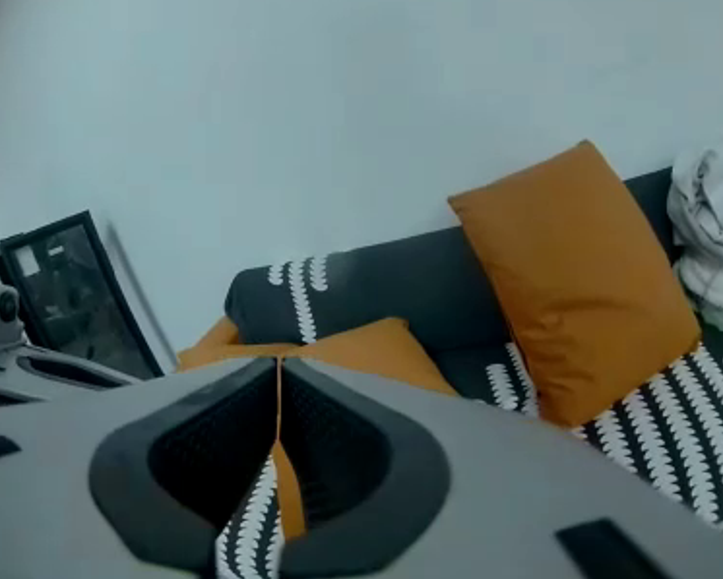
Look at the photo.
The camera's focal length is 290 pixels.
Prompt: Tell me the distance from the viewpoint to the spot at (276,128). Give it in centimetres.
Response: ~67.5 cm

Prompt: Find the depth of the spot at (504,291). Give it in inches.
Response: ~24.2 in

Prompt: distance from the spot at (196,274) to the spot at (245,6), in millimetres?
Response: ~884 mm

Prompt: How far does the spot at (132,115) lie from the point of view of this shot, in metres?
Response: ~0.659 m

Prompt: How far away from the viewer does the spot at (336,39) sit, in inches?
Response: ~21.8 in

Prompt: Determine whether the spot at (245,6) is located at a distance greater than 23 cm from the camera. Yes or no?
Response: yes

